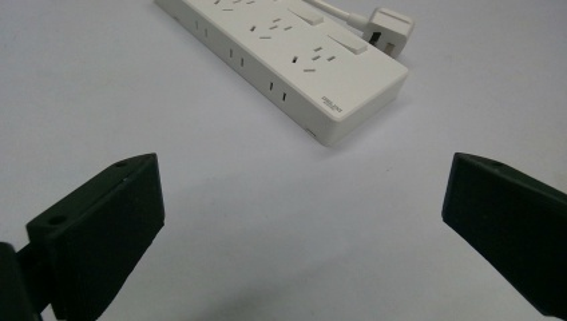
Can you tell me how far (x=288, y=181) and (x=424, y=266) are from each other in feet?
0.277

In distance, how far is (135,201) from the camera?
77mm

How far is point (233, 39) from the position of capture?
20.2 centimetres

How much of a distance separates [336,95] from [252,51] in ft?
0.215

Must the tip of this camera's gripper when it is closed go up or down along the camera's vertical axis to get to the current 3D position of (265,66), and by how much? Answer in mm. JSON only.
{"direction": "up", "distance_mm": 64}

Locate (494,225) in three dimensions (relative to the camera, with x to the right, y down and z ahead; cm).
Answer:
(5.6, 1.7, 7.6)

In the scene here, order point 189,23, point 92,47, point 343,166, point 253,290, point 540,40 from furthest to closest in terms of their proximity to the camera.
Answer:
point 540,40, point 189,23, point 92,47, point 343,166, point 253,290

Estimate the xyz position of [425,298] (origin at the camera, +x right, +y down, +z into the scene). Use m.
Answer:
(0.069, 0.067, 0.139)

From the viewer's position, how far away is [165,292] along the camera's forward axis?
0.126 m

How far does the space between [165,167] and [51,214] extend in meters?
0.105

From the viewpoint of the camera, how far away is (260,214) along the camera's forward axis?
154 mm

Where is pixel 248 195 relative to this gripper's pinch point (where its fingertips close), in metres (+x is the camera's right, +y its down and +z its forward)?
(-0.029, 0.017, 0.047)

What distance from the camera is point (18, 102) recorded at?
0.175 m

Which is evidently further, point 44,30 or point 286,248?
point 44,30

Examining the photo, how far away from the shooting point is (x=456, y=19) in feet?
1.052

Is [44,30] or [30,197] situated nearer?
[30,197]

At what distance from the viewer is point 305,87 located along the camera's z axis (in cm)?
18.1

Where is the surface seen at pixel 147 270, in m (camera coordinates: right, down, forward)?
(-0.061, 0.050, 0.130)

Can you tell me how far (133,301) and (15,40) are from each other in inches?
8.27

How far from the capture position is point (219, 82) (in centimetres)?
20.9

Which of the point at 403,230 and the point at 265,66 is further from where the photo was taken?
the point at 265,66

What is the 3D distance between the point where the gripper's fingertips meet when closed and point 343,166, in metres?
0.073

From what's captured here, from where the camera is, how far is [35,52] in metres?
0.201

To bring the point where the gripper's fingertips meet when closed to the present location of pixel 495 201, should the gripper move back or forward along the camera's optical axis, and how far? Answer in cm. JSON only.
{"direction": "back", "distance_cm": 3.6}

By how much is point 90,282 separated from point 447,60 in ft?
1.001

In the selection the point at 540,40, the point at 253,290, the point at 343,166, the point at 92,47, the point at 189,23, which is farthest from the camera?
the point at 540,40

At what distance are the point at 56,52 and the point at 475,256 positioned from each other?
29.9 centimetres
